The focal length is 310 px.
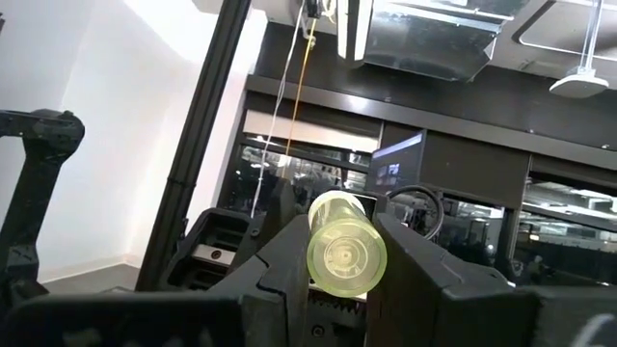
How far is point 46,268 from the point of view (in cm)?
268.4

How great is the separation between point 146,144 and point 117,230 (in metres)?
0.948

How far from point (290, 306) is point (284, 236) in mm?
23

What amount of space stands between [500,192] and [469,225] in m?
0.481

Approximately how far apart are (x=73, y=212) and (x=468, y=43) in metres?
3.693

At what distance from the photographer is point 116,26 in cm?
265.8

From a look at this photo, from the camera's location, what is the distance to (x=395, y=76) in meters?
3.450

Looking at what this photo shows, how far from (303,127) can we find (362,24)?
1.661 meters

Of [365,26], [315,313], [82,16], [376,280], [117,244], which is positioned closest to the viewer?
[376,280]

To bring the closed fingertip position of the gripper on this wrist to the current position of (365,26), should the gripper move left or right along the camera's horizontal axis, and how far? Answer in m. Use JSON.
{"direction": "right", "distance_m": 0.332}

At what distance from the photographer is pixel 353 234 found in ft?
0.284

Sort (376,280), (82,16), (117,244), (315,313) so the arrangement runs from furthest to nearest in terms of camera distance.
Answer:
(117,244) → (82,16) → (315,313) → (376,280)

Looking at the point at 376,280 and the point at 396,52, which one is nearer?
the point at 376,280

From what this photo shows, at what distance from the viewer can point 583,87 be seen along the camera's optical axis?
1858 mm

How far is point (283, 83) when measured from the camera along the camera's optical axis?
3.468 meters

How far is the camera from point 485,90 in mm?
3356

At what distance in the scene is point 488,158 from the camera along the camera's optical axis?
10.996ft

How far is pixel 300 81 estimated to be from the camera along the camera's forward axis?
3483 millimetres

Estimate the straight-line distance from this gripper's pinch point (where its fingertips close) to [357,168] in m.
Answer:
3.477

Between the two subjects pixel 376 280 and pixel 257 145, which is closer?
pixel 376 280

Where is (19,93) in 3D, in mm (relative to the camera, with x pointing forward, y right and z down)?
(2116, -2025, -549)

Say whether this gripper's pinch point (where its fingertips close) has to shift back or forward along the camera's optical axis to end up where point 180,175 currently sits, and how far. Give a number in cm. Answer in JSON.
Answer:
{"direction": "forward", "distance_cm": 40.2}

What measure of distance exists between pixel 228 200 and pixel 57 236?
1.605 metres

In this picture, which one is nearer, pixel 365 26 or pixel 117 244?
pixel 365 26

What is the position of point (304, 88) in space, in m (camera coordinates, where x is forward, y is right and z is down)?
(3.496, -0.122, -0.962)

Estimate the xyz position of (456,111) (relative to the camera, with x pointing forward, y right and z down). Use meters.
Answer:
(3.358, 1.527, -0.678)

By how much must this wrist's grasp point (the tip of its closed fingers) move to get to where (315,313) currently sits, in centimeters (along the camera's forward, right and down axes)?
(3.8, -1.0, 4.8)
